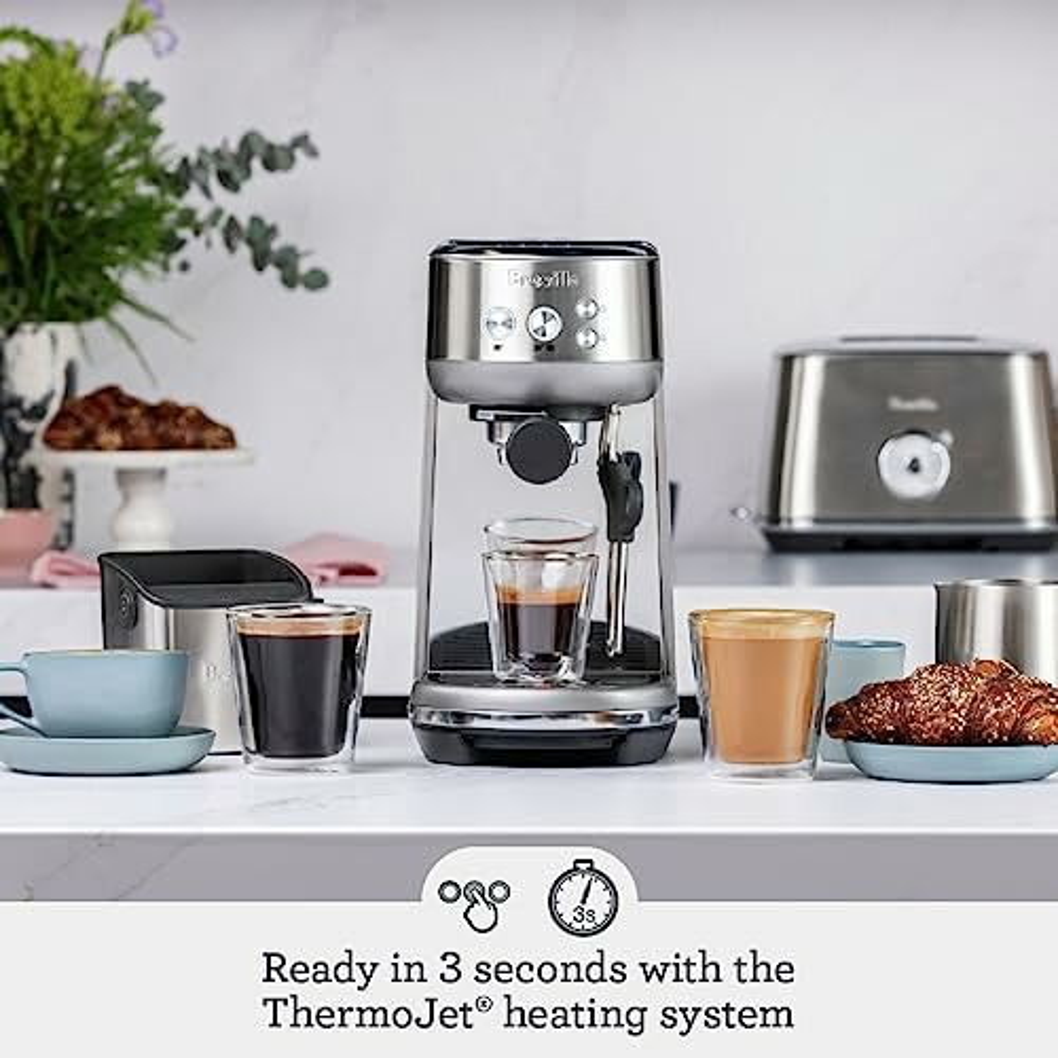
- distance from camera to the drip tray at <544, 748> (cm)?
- 226.4 cm.
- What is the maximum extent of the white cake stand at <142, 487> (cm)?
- 19.3 cm.
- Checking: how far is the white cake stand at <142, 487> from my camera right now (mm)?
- 3339 mm.
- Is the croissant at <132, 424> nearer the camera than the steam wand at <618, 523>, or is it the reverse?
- The steam wand.
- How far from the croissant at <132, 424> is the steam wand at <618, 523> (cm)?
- 108.8 cm.
